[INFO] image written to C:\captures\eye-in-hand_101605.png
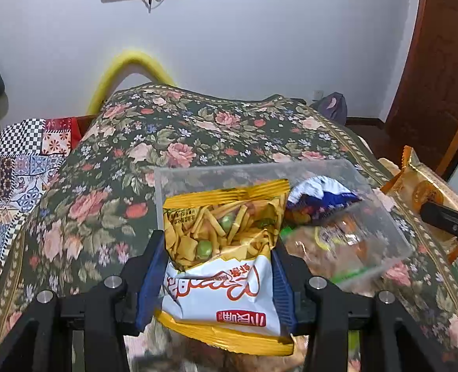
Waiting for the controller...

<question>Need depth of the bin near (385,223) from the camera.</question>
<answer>About 24.3 centimetres.</answer>
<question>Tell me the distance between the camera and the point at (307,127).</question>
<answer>About 55.9 centimetres.</answer>
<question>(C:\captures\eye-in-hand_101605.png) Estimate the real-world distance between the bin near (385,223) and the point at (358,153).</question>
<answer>About 28.3 centimetres.</answer>
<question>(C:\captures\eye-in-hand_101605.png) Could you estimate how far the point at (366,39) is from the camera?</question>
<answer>About 139.5 centimetres.</answer>
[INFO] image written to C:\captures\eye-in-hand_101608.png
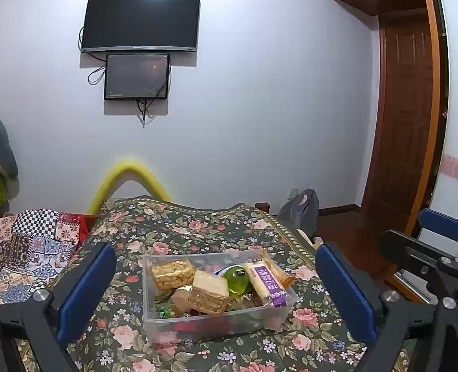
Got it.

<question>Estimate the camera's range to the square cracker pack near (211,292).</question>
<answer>About 32.0 centimetres.</answer>
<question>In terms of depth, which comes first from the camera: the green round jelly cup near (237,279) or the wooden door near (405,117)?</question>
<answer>The green round jelly cup.</answer>
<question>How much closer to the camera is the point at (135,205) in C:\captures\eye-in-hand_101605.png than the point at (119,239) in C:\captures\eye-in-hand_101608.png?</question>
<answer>31.2 centimetres.</answer>
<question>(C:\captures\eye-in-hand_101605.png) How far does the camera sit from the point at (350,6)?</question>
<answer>About 118.1 centimetres.</answer>
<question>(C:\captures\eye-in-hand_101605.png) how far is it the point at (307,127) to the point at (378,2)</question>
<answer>About 169.0 centimetres.</answer>
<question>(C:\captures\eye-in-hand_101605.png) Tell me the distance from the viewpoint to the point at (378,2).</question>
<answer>About 116.7 centimetres.</answer>
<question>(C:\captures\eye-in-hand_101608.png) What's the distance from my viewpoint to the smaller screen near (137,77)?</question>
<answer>About 126.7 centimetres.</answer>
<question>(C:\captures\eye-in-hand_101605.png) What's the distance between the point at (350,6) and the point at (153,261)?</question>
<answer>About 191.0 centimetres.</answer>
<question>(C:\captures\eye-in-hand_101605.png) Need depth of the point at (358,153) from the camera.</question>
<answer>About 48.0 centimetres.</answer>
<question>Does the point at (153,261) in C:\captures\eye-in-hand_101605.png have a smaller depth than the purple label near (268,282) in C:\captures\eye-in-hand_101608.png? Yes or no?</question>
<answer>Yes.</answer>
